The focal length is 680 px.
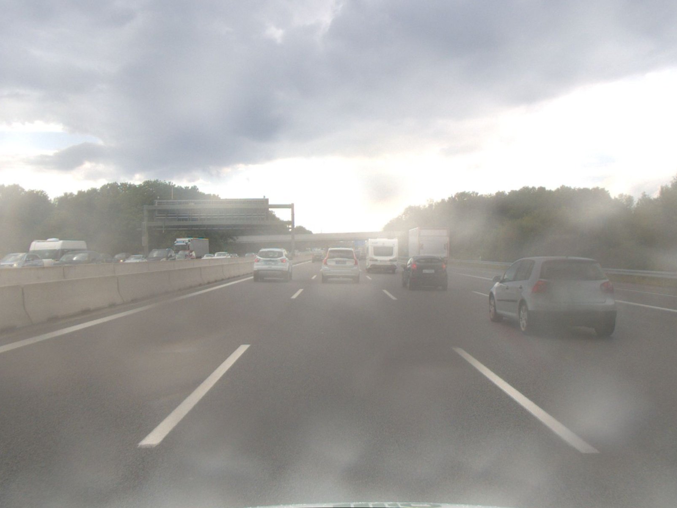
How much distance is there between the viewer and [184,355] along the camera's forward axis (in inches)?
398

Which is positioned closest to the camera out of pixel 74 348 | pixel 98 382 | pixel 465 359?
pixel 98 382

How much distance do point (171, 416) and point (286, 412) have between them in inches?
42.5

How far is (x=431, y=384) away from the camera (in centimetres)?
801

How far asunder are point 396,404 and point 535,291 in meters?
5.95

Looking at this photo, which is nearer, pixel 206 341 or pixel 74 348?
pixel 74 348

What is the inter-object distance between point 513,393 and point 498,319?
8.56 m

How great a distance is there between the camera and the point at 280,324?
579 inches

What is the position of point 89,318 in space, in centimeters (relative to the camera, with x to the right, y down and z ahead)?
(-574, 141, 1586)

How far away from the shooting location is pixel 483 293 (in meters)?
26.8

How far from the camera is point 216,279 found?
1382 inches

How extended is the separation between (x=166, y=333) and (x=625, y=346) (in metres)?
8.14

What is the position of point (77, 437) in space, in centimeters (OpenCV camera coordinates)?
(-215, 144, 568)

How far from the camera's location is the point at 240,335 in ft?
41.5

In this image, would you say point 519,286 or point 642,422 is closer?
point 642,422

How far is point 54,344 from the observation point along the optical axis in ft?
37.1

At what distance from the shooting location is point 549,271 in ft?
38.7

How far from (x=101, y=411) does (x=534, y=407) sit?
427cm

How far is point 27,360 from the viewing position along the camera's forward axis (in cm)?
966

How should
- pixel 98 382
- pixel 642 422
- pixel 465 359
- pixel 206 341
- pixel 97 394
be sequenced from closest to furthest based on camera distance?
pixel 642 422 < pixel 97 394 < pixel 98 382 < pixel 465 359 < pixel 206 341

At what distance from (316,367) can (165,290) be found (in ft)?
55.1

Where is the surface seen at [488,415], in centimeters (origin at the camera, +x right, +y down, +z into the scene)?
(143, 146, 646)

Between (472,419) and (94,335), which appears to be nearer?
(472,419)
